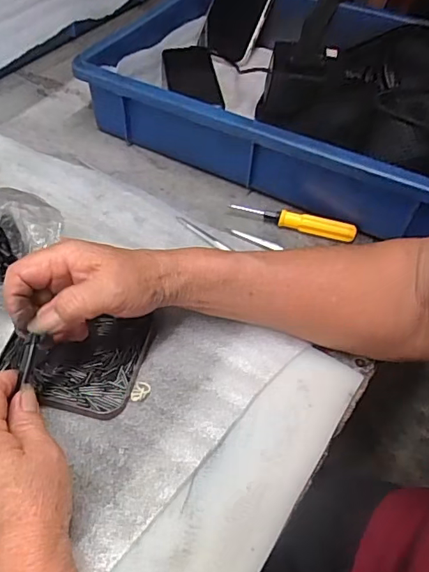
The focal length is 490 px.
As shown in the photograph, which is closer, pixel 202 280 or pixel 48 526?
pixel 48 526

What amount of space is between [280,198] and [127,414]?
0.27 metres

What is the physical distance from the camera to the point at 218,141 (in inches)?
19.02

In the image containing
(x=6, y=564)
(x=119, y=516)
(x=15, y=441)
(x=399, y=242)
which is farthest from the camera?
(x=399, y=242)

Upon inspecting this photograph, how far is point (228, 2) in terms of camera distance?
2.405 feet

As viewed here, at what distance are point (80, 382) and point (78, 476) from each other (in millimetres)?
69

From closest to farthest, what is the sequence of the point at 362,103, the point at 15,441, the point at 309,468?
the point at 15,441 < the point at 309,468 < the point at 362,103

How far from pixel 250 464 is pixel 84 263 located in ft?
0.55

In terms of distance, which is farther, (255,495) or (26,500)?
(255,495)

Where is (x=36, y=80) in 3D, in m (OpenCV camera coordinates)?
(-0.231, -0.257, 0.634)

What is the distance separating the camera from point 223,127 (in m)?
0.47

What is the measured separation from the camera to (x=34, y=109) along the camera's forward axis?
1.925 feet

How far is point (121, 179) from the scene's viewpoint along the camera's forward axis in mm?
508

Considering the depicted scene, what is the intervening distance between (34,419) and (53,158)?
0.33 metres

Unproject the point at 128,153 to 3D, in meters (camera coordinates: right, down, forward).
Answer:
(-0.098, -0.140, 0.548)

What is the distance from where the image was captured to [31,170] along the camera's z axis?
0.49 metres

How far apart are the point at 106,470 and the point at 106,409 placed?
44 millimetres

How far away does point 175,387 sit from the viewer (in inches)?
13.81

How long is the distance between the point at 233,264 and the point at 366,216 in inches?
6.94

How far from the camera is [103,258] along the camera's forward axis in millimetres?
305

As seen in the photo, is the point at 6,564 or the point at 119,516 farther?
the point at 119,516

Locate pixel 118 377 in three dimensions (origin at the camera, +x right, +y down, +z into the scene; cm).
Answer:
(-7.2, 6.8, 34.8)

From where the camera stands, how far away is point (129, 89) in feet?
1.60
